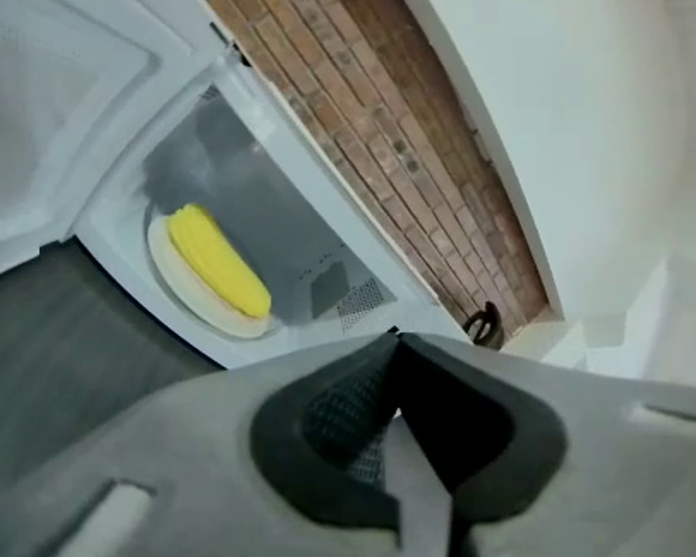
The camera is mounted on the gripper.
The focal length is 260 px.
- What depth would a depth sensor at the camera report for the round pale plate seen at (x=246, y=323)?
[A] 22.7 cm
[B] 16.2 cm
[C] 31.8 cm
[D] 44.5 cm
- [C] 31.8 cm
- From the camera's point of view, which is nearer: the point at (x=215, y=227) or the point at (x=343, y=261)?
[A] the point at (x=343, y=261)
[B] the point at (x=215, y=227)
- [B] the point at (x=215, y=227)
- The short yellow corn cob seen at (x=220, y=261) or the point at (x=592, y=203): which one is nearer the camera?
[A] the point at (x=592, y=203)
[B] the short yellow corn cob seen at (x=220, y=261)
- [B] the short yellow corn cob seen at (x=220, y=261)
- Work out how far the point at (x=371, y=40) is from the camera's viewpoint.
[A] 48.2 cm
[B] 6.3 cm
[C] 12.5 cm
[D] 24.5 cm
- [A] 48.2 cm
- Find the distance between the point at (x=391, y=113) and the camera.
[A] 120.5 cm
[B] 58.9 cm
- [B] 58.9 cm
- For this image, determine the depth of the point at (x=515, y=4).
[A] 15.3 cm
[B] 73.7 cm
[C] 33.6 cm
[D] 161.7 cm
- [C] 33.6 cm
